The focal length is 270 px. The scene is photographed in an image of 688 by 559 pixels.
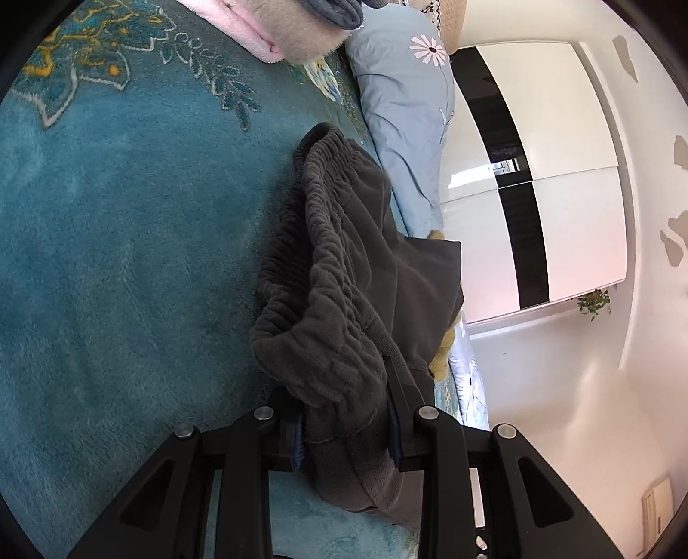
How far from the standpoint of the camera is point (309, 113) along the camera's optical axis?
254mm

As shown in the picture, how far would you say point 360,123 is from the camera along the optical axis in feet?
1.688

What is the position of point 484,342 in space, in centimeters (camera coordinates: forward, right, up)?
(285.3, 173.8, -58.1)

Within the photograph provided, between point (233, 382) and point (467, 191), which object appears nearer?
point (233, 382)

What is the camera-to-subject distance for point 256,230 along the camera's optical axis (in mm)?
135

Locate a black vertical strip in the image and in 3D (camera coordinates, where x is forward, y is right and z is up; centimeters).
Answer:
(525, 224), at (153.7, 133.7, 51.8)

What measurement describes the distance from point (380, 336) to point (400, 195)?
594 millimetres

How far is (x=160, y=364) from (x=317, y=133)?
21.5cm

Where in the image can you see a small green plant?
(596, 301)

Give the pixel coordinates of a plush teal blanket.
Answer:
(108, 258)

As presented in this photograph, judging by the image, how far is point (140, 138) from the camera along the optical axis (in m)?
0.070

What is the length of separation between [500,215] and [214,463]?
2.020m

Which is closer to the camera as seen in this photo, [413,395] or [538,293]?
[413,395]

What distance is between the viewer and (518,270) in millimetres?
1715

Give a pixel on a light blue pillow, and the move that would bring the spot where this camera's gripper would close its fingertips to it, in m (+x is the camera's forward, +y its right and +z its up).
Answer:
(404, 112), offset (0.434, 0.167, 0.520)

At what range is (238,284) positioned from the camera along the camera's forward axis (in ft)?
0.377

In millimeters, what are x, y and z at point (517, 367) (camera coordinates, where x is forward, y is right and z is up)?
(2432, 1982, -816)

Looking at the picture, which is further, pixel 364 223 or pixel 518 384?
pixel 518 384

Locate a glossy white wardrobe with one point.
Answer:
(572, 172)

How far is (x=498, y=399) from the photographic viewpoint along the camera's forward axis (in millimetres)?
2367

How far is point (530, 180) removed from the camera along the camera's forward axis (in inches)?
54.15

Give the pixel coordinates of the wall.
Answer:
(658, 129)

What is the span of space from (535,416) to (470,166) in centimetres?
235.0
